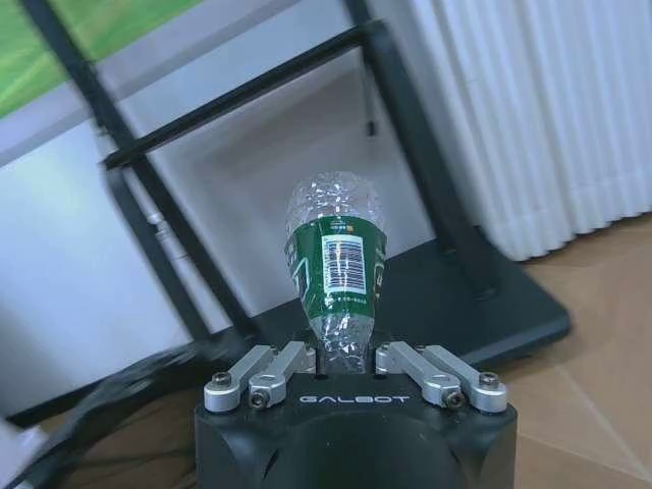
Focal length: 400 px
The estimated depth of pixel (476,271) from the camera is 27.9 inches.
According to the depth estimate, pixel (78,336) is 45.4 inches from the camera.
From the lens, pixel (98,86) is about 29.5 inches away.
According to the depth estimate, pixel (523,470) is 20.9 inches from the camera.
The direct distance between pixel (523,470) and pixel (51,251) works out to 44.9 inches.
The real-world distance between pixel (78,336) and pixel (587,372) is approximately 49.0 inches.
